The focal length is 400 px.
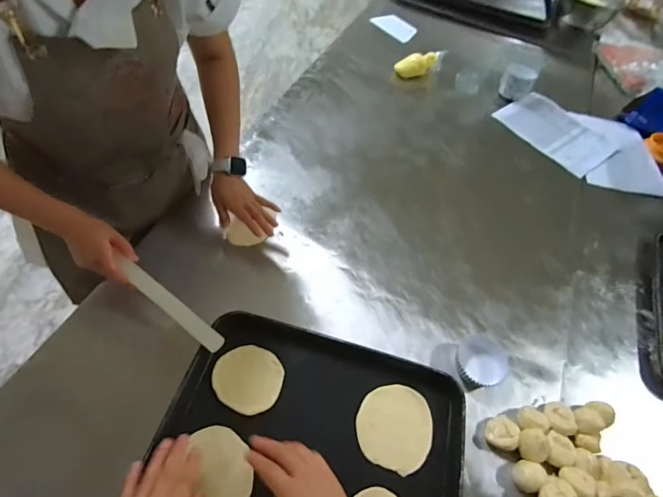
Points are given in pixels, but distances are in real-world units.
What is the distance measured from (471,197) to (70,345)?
2.804 ft

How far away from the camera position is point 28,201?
573 millimetres

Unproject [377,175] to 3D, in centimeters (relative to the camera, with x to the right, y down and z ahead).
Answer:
(10.7, -16.8, 92.7)

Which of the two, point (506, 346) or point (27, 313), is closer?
point (506, 346)

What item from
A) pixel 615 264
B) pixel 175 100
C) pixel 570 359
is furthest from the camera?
pixel 615 264

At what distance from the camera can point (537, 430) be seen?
613 mm

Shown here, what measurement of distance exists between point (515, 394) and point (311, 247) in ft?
1.463

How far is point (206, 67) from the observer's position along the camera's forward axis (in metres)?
0.707

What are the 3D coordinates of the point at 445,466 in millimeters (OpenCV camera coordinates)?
(155, 295, 545)

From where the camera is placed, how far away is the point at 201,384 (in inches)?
22.44

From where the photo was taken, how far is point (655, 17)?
148.8 cm

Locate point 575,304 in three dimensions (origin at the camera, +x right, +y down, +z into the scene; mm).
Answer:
(477, 109, 787)

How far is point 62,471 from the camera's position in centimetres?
54.9

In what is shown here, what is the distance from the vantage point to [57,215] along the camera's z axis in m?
0.589

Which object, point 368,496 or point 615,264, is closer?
point 368,496

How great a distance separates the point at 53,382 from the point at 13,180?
29.6 cm

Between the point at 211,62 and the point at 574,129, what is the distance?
3.143 feet

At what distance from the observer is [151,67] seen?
559 millimetres

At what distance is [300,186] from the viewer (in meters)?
0.875

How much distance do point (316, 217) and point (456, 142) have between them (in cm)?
46.8

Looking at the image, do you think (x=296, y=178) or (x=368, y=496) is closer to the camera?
(x=368, y=496)

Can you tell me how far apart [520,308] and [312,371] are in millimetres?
427

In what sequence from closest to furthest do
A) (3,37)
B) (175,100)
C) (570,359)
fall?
(3,37) < (175,100) < (570,359)
